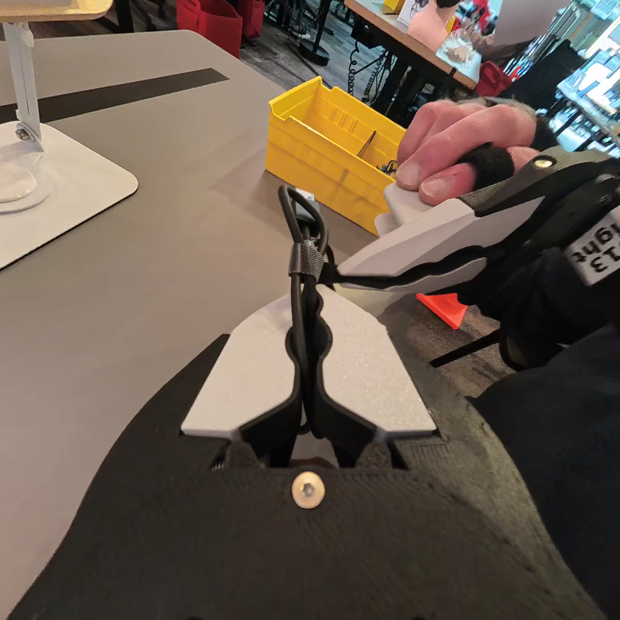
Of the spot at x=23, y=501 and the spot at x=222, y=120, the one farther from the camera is the spot at x=222, y=120.
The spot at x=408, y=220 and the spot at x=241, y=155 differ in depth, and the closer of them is the spot at x=408, y=220.
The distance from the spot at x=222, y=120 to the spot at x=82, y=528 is 24.2 inches.
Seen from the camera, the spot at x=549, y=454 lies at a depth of 8.5 inches.
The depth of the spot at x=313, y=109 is 20.8 inches.
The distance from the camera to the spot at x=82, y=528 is 1.9 inches.
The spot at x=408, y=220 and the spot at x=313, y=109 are 21.1 inches apart.
